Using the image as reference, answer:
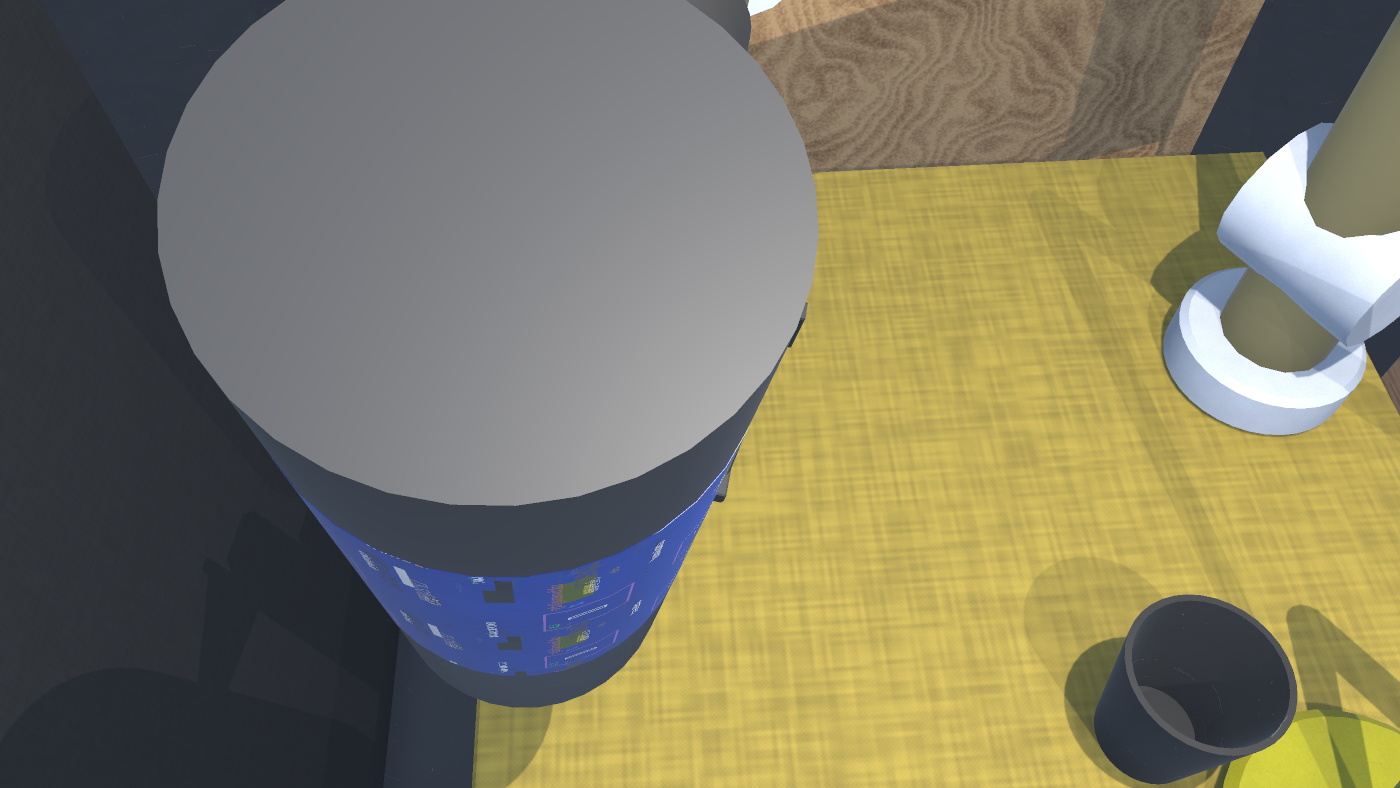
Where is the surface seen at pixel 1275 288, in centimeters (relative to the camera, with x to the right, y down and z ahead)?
(30.3, -5.6, 56.8)

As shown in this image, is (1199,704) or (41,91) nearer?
(1199,704)

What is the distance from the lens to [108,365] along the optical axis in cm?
66.9

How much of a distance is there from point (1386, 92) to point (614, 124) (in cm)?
44.7

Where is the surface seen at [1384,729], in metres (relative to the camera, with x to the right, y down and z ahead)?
(0.320, 0.157, 0.505)

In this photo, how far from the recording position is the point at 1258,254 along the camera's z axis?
558mm

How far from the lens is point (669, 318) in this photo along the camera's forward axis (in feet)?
0.469

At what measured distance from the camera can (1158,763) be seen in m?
0.475

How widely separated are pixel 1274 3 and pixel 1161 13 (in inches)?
61.23

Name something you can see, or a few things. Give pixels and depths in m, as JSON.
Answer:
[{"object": "cup", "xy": [1193, 691], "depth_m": 0.515}]

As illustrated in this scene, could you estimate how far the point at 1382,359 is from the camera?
156.2cm

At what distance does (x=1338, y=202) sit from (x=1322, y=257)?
2.9 centimetres

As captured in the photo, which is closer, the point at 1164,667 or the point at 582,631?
the point at 582,631

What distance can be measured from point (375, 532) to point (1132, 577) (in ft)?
1.653

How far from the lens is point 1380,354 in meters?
1.567

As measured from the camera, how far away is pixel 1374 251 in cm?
51.1

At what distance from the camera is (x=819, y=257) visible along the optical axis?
700 millimetres

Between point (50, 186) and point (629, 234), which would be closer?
point (629, 234)
